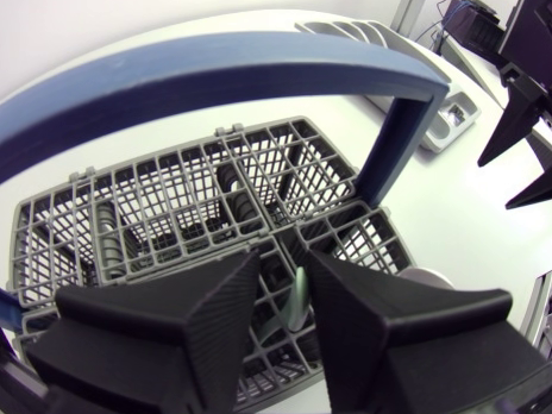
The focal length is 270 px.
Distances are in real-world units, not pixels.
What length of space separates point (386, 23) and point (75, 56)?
4.146 feet

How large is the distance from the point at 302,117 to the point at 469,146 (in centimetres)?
42.0

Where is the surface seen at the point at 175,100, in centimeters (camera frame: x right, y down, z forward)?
(-1.7, -1.7, 4.0)

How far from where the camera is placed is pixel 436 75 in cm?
7.6

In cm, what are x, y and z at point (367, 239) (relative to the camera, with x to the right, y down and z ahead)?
(5.0, 1.9, 14.3)

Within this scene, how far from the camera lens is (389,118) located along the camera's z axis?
0.345 ft

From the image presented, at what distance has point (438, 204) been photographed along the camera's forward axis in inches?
12.69

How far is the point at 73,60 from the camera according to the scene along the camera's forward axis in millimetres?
393

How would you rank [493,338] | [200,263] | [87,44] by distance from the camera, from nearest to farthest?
1. [493,338]
2. [200,263]
3. [87,44]

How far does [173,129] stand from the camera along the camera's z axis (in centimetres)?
32.2

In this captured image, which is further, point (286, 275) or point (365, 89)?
point (286, 275)

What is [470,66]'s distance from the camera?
741mm

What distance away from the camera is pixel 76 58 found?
15.57 inches

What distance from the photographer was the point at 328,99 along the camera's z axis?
402 millimetres

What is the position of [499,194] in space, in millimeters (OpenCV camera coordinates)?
(395, -14, 358)

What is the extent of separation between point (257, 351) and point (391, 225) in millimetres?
100

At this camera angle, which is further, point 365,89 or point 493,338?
point 365,89

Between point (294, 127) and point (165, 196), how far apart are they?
0.098 m

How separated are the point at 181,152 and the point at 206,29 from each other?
1.660 ft

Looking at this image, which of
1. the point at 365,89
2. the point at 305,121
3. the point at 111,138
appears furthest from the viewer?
the point at 111,138

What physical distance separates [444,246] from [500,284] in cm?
11.9

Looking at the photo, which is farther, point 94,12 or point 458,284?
point 94,12

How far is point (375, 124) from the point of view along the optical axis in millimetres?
387
